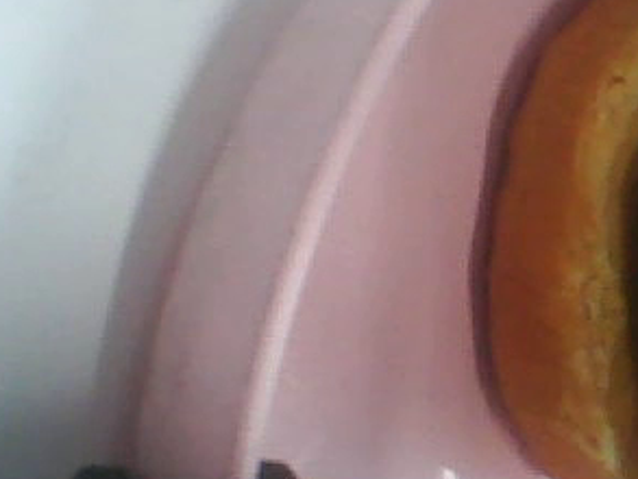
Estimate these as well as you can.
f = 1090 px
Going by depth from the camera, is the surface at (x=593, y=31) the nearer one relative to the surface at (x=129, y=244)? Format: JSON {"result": false}
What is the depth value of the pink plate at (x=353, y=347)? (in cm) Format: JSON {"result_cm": 15.6}
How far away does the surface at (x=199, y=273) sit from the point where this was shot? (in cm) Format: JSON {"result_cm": 11.9}
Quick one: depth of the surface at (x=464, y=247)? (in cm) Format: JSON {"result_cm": 17.3}
